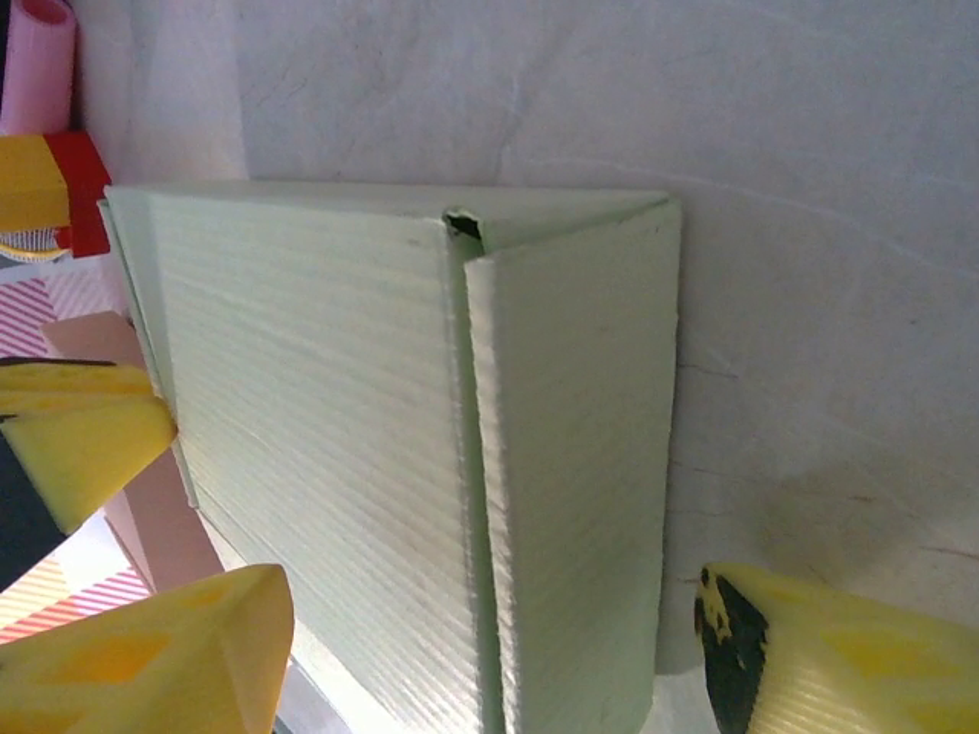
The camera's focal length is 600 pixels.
how much to nudge the hand left or right for the paper box at (x=308, y=415)
Answer in cm. Round it.
left: 3 centimeters
Question for the scene: gripper goes 1 centimeter ahead in its facing direction — is the paper box at (x=308, y=415) still beyond it? True or false?
true
